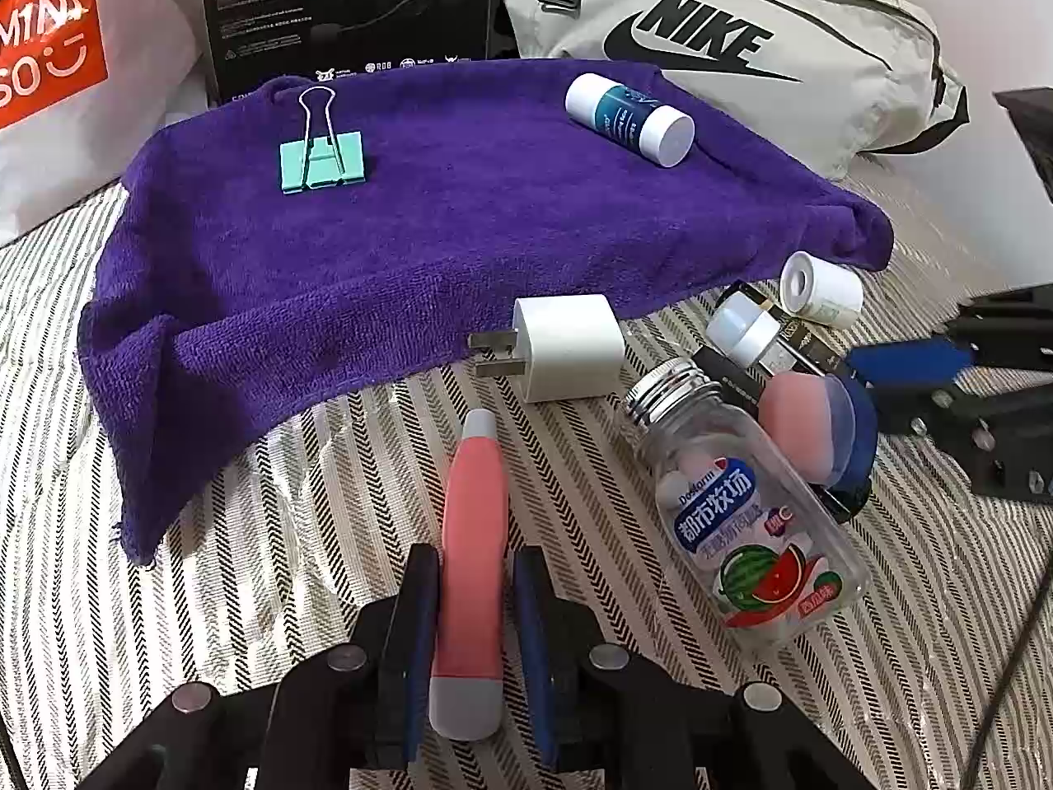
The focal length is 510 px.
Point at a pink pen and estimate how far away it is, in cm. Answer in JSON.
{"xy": [465, 703], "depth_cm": 10.3}
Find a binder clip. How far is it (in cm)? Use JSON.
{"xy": [310, 163], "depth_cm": 21.4}
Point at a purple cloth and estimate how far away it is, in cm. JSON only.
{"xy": [507, 201], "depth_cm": 21.6}
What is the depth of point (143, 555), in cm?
10.7
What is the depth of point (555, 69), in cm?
27.5
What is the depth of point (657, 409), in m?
0.13
